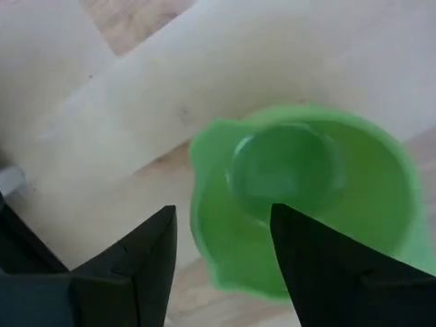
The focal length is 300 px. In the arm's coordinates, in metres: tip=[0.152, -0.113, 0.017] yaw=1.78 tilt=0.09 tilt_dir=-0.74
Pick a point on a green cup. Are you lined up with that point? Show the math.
Green cup: at (311, 205)
Going straight down, the gripper lands at: (222, 207)
Offset right in the image ≈ 0.038 m
Offset up in the image ≈ -0.004 m
Image right, in the arm's axes = (cos(yaw), sin(yaw)) = (cos(1.78), sin(1.78)) = (-0.208, 0.978)
Image up, in the arm's axes = (-sin(yaw), cos(yaw)) = (-0.978, -0.208)
Move = offset right × image right + offset up × image up = 0.038 × (-0.208, 0.978) + (-0.004) × (-0.978, -0.208) = (-0.004, 0.038) m
New position = tip + move = (0.152, -0.113) + (-0.004, 0.038) = (0.148, -0.075) m
Distance to move = √((-0.004)² + 0.038²) = 0.038 m
Lined up (within 0.02 m)? 0.038 ≥ 0.02, so no
